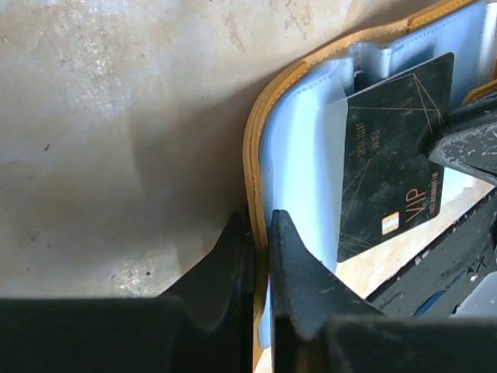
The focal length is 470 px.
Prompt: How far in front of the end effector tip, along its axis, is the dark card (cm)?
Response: 3.9 centimetres ahead.

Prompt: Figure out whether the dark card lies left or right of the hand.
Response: Right for the dark card.

